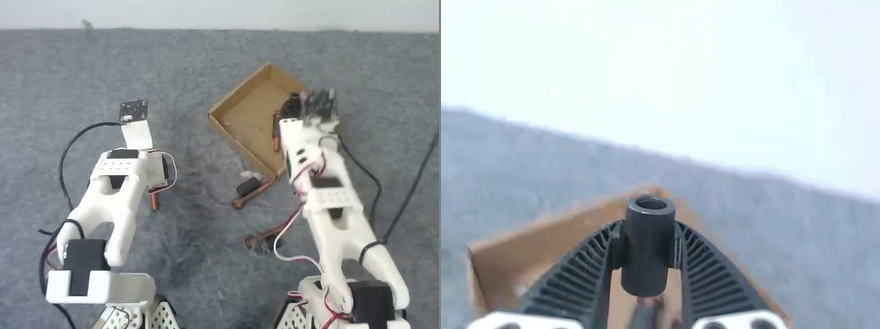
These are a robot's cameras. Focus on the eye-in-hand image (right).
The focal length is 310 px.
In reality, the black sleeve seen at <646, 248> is 2 cm wide.
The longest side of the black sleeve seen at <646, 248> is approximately 4 cm.
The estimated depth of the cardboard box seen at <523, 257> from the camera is 22 cm.
